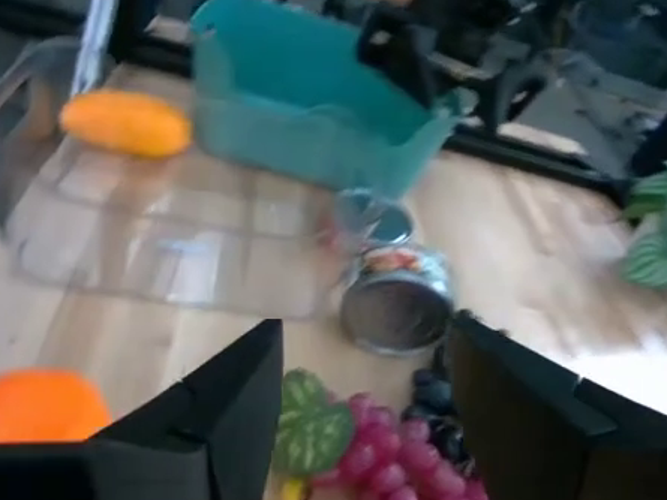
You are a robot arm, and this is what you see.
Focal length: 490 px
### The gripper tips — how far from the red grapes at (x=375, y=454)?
about 175 millimeters

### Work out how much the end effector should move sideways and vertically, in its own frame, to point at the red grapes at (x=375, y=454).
14 millimeters right, 133 millimeters down

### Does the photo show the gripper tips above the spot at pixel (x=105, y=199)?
no

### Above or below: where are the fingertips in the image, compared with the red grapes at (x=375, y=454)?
above

